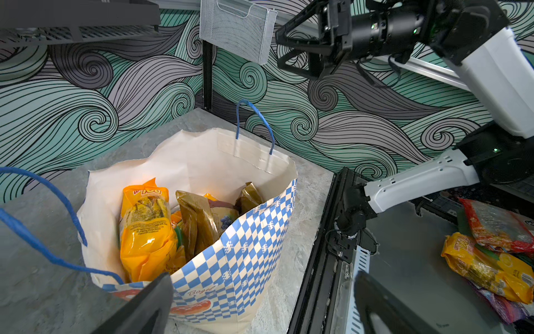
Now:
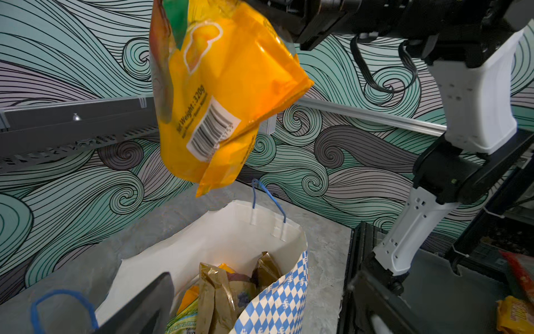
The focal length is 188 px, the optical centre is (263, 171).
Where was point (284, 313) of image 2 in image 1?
[268, 233]
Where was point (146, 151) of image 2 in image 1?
[115, 69]
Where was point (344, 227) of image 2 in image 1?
[327, 171]
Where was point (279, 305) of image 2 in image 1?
[264, 226]
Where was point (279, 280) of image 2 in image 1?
[267, 203]
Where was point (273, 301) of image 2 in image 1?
[259, 221]
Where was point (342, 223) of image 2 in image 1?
[326, 167]
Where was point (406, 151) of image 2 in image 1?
[401, 96]
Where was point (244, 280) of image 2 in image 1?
[227, 206]
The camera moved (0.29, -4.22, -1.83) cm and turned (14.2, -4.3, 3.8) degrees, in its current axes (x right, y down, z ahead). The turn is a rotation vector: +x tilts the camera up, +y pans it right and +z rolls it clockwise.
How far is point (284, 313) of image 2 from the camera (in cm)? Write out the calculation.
Same point in image 1: (268, 233)
Lens distortion: small, but non-square pixels can throw off triangulation
Depth ≈ 27.6 cm
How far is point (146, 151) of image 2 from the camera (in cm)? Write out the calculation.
Same point in image 1: (115, 69)
Lens distortion: small, but non-square pixels can throw off triangulation
Depth ≈ 67.0 cm
